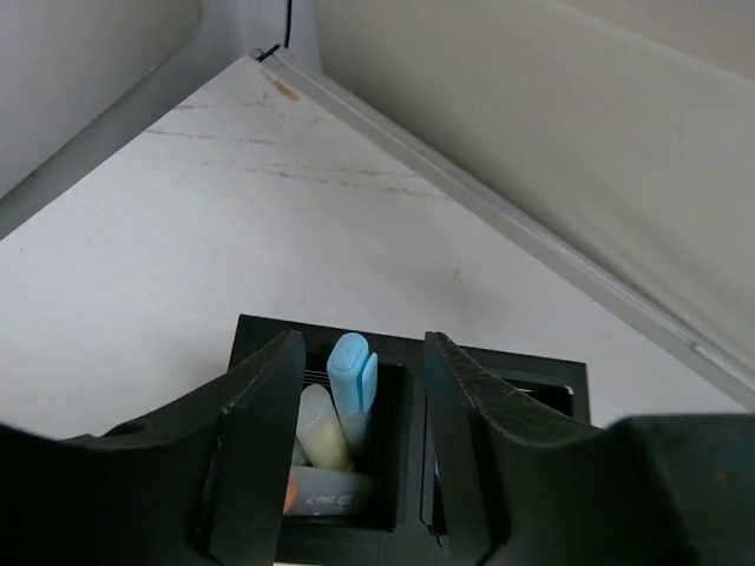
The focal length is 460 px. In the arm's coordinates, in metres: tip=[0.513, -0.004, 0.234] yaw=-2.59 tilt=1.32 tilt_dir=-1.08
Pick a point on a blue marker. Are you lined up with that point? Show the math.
Blue marker: at (352, 366)
Where the gripper would land if it went straight down: (338, 379)
Gap right in the picture ≈ 0.005 m
Gap up in the picture ≈ 0.005 m
Picture right, in the arm's axes = (cos(yaw), sin(yaw)) = (cos(-2.59), sin(-2.59)) = (-0.852, -0.524)
Picture up, in the arm's axes = (-sin(yaw), cos(yaw)) = (0.524, -0.852)
Move = gap right × picture right + gap up × picture up = 0.005 × (-0.852, -0.524) + 0.005 × (0.524, -0.852) = (-0.002, -0.007) m
Goal = tip + move = (0.513, -0.004) + (-0.002, -0.007) = (0.511, -0.011) m
Length of the move = √((-0.002)² + (-0.007)²) = 0.007 m
Lined up (within 0.02 m)? 0.007 < 0.02, so yes
